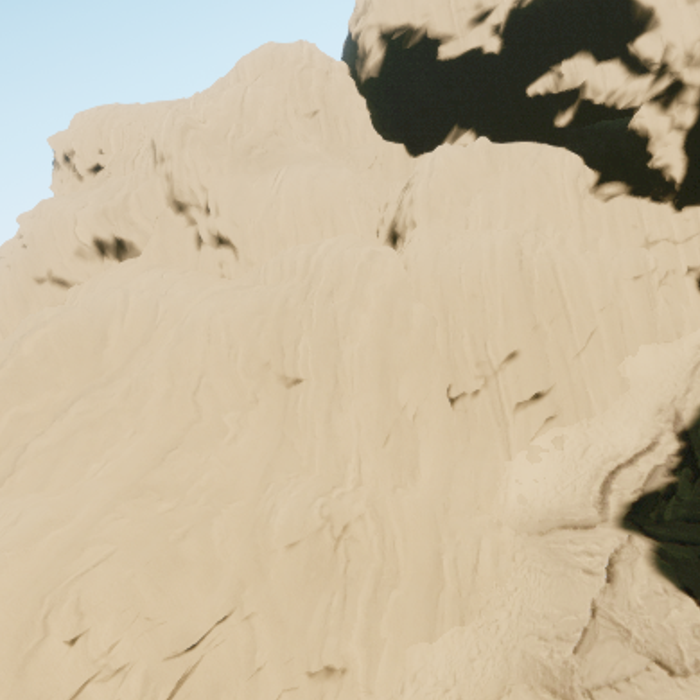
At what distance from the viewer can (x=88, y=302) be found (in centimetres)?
3661

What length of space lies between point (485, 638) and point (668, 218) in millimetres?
28968

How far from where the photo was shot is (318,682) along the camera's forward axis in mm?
22708

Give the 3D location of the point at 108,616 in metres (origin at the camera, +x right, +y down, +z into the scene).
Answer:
(-7.51, 8.17, 19.02)

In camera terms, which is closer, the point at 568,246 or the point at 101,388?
the point at 101,388

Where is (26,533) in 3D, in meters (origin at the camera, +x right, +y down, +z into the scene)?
(-10.55, 5.86, 19.65)

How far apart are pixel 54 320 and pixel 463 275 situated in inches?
818

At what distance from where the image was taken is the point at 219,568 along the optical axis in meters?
22.2

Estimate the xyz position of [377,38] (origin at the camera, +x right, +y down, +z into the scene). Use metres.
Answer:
(2.45, -27.47, 47.79)

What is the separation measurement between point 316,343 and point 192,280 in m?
13.6

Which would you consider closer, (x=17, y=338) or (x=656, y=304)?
(x=17, y=338)

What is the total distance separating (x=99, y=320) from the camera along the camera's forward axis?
28.5 m

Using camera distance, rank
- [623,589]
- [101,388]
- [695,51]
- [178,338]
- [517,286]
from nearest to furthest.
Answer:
1. [623,589]
2. [101,388]
3. [178,338]
4. [517,286]
5. [695,51]

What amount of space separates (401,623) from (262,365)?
12.7 metres

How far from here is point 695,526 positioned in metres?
23.5

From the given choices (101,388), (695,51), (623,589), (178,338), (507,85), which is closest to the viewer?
(623,589)

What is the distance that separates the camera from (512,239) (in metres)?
32.5

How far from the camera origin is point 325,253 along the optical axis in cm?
3230

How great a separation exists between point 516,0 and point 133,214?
33298 millimetres

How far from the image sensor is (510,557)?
25.6m

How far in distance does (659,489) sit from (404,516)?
37.3 feet

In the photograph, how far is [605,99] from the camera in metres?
38.2

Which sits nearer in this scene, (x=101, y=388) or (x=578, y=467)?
(x=101, y=388)
